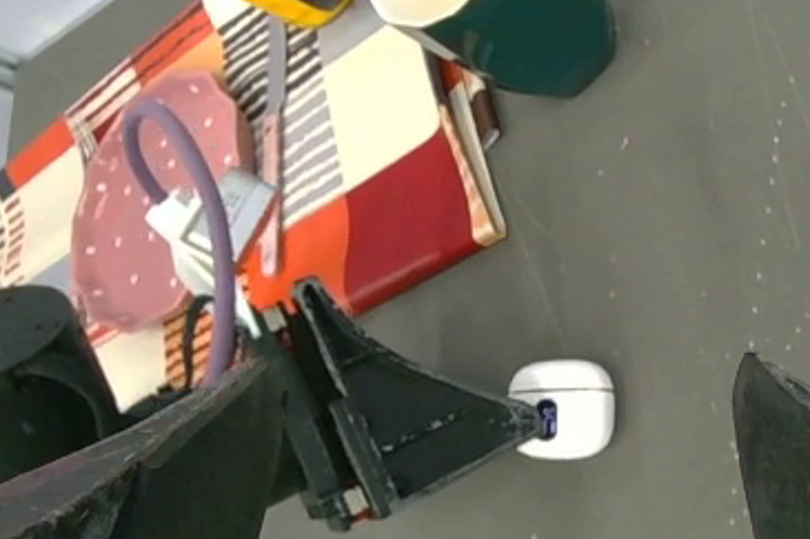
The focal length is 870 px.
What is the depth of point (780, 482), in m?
0.125
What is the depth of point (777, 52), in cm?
40.3
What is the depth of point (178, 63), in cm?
67.0
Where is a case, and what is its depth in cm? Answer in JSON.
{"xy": [564, 409], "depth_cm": 39.3}
